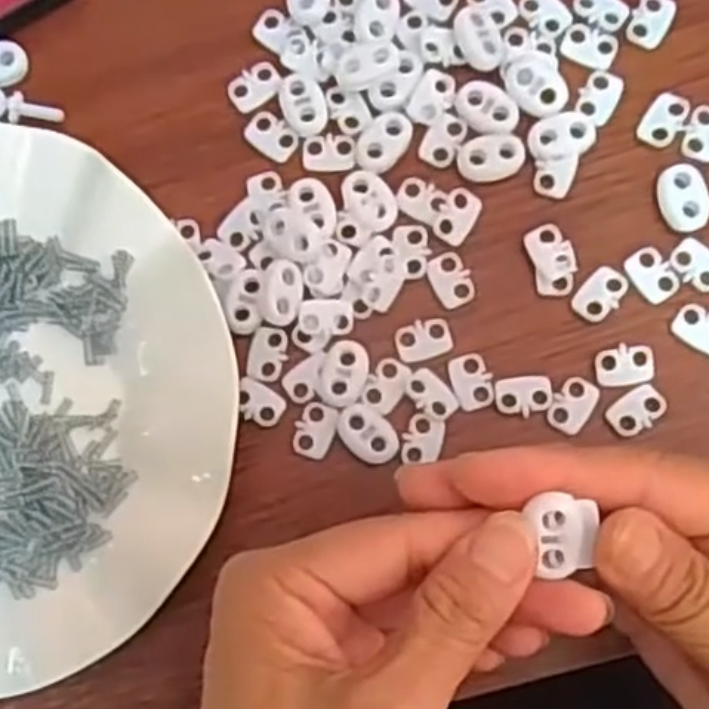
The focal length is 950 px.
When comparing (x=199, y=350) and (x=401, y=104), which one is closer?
(x=199, y=350)

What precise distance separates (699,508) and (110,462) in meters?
0.185

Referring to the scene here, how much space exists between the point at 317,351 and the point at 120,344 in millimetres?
67

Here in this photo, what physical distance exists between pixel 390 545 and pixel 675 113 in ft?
0.646

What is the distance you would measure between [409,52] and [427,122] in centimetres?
2.5

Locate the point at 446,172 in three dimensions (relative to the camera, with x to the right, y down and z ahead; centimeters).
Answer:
(3.1, -6.2, 34.4)

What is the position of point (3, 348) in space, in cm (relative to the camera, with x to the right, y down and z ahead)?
(-12.3, -0.2, 32.7)

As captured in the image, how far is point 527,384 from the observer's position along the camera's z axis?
1.081 ft

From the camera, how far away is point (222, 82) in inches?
13.85

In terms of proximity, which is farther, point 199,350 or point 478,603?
point 199,350

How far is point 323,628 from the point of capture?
22.9 centimetres

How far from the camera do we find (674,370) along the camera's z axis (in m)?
0.330

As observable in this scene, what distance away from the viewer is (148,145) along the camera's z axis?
0.346 meters

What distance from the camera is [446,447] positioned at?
32.4cm

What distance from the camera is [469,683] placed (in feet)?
1.014

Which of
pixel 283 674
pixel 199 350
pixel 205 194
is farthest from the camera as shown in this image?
pixel 205 194

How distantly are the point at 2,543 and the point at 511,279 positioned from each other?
0.196 meters

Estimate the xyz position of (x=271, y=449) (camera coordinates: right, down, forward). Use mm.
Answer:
(-29, 33, 323)

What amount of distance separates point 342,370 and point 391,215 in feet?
0.188

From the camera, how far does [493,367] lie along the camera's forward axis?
1.086ft

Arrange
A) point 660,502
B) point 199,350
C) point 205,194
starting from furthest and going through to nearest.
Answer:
point 205,194 → point 199,350 → point 660,502

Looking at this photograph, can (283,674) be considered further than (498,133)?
No

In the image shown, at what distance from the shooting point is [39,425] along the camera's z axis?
32.0 cm
